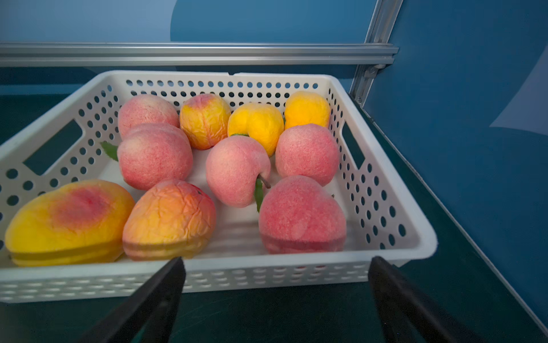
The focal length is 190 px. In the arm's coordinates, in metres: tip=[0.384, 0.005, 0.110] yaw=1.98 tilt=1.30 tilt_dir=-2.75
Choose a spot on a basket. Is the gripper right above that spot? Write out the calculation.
Basket: pixel (389, 229)
Spot straight below the gripper: (269, 319)
Error right in the image ≈ 0.095 m
Error up in the image ≈ 0.046 m
Image right, in the arm's axes = (cos(yaw), sin(yaw)) = (cos(1.98), sin(1.98)) = (-0.398, 0.917)
Image up, in the arm's axes = (-sin(yaw), cos(yaw)) = (-0.917, -0.398)
Move = error right × image right + error up × image up = 0.095 × (-0.398, 0.917) + 0.046 × (-0.917, -0.398) = (-0.080, 0.069) m
New position = tip + move = (0.384, 0.005) + (-0.080, 0.069) = (0.304, 0.074) m
Length of the move = √((-0.080)² + 0.069²) = 0.106 m
Lined up (within 0.02 m)? 0.106 ≥ 0.02, so no
